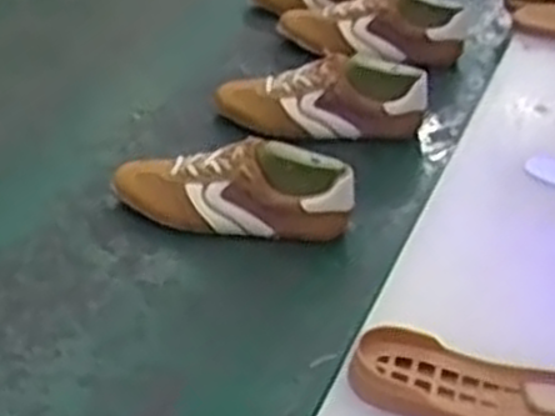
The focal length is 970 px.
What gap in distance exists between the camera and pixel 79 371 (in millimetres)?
911

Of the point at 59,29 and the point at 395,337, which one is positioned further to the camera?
the point at 59,29

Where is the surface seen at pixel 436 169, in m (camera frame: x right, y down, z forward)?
(0.201, -0.048, 1.293)

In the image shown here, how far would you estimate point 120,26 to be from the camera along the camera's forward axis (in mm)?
1646

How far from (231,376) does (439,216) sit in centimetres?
52.5

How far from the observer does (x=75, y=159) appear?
1.248 meters

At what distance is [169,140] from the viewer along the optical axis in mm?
1294

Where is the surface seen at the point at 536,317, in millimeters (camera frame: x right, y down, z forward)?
(331, 144, 1299)

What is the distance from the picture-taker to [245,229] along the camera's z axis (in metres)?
1.117

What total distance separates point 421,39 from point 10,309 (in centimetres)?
82.3

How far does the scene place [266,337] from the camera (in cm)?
98.0

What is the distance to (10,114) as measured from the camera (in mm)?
1327

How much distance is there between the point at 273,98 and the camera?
132.2 cm

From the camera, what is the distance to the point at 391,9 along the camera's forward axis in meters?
1.525

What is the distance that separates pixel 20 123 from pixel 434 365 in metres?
0.699

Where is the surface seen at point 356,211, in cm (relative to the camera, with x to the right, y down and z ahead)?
(9.1, 0.5, 117.2)

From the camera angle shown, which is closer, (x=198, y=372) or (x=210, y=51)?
(x=198, y=372)

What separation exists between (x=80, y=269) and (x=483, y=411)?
0.454m

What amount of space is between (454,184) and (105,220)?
458 millimetres

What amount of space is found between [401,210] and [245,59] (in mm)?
451
